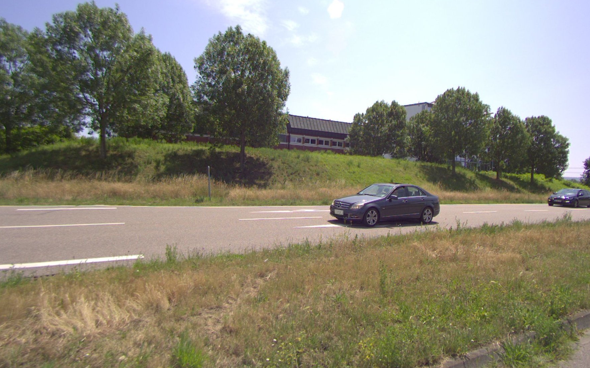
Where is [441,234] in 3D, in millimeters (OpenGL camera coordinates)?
(3288, -1092, -7336)

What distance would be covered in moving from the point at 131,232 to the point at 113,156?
18.1 metres

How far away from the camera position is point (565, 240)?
778 cm

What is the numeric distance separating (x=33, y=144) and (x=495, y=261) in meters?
32.9

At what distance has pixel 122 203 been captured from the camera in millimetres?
13309

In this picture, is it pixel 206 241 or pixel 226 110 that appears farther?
pixel 226 110

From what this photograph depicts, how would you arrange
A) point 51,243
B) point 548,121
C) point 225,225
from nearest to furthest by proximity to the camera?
point 51,243, point 225,225, point 548,121

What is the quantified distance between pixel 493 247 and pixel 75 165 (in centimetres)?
2356

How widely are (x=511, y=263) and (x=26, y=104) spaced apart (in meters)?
31.9

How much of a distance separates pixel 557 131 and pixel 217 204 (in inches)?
2140

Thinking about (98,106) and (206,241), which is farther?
(98,106)

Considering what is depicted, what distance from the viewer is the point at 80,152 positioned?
23.1 m

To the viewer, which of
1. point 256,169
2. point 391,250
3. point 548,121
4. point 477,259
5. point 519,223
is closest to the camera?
point 477,259

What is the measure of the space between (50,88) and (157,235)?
21.0m

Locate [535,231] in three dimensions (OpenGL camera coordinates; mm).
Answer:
(5988, -1126, -8123)

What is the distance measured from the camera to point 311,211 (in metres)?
13.5

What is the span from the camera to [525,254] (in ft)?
19.0

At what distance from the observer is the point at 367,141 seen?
156ft

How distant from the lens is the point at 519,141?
4410 cm

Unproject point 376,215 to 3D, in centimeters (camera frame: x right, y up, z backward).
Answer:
(284, -108, -1151)

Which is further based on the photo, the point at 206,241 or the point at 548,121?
the point at 548,121

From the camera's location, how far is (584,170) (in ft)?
226

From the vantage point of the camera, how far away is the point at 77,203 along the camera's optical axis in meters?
12.7
